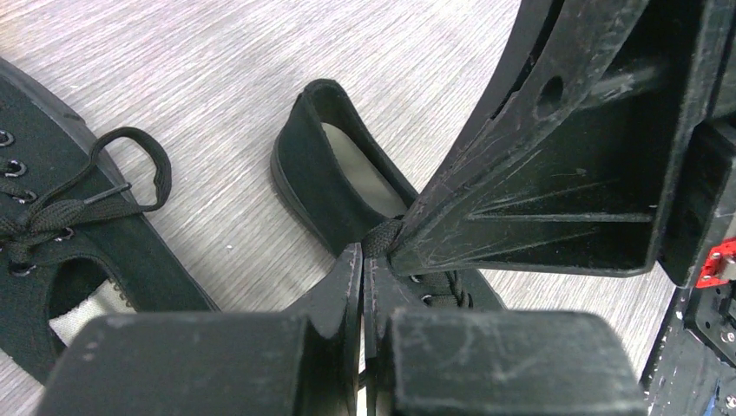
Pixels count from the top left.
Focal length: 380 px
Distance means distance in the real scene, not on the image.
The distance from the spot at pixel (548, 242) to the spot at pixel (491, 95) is 0.053 metres.
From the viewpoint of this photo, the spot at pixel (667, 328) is 0.330 metres away.
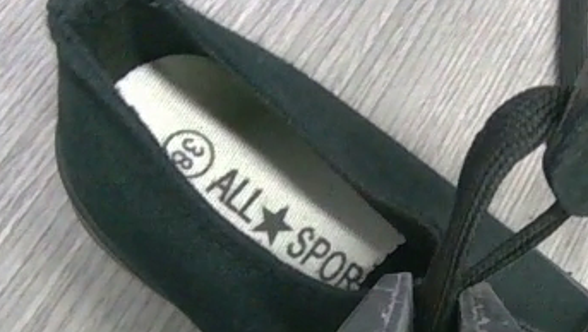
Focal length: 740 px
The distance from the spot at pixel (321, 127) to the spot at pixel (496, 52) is 0.089 metres.
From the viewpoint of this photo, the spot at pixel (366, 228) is 0.192 metres away.
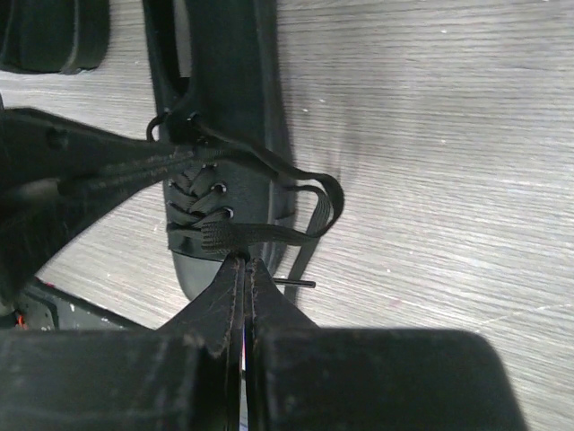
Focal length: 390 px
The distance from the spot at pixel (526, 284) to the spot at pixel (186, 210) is 0.196 metres.
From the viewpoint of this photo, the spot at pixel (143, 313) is 0.379 metres away.
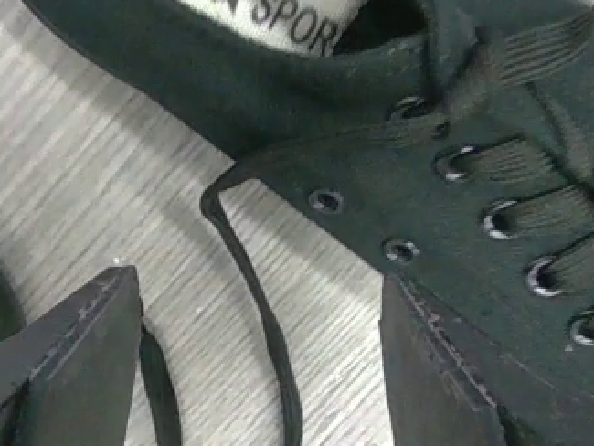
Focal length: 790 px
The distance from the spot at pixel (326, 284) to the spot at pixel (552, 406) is 0.133 metres.
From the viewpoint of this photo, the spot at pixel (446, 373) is 0.095 metres away.
